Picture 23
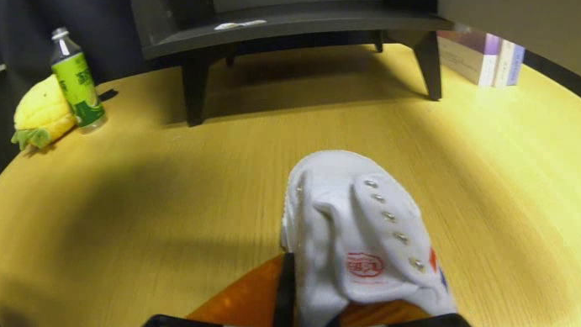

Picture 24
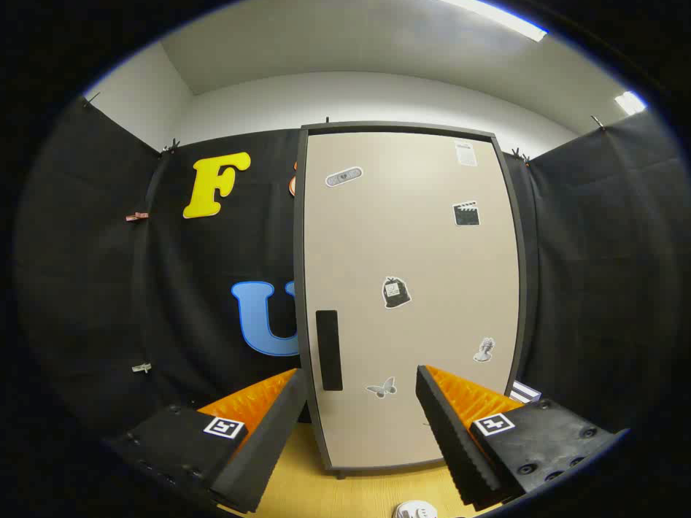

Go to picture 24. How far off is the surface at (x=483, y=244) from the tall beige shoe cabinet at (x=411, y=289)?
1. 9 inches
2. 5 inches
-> 2. 5 inches
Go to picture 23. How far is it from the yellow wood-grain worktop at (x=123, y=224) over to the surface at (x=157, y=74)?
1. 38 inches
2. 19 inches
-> 2. 19 inches
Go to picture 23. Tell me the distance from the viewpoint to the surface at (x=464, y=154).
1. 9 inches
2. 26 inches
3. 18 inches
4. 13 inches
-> 1. 9 inches
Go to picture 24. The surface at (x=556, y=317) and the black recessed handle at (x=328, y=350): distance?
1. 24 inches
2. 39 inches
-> 2. 39 inches
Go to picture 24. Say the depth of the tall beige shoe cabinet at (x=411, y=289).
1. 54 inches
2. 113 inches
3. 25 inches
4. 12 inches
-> 4. 12 inches
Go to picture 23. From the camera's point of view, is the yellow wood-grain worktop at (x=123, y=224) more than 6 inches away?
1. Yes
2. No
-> 1. Yes
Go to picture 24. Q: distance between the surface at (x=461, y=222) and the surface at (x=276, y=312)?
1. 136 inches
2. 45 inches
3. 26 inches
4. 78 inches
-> 3. 26 inches
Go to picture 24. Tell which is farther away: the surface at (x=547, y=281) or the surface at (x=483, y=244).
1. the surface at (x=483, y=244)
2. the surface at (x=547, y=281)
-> 2. the surface at (x=547, y=281)
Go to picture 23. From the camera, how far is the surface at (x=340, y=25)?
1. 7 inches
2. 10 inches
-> 2. 10 inches
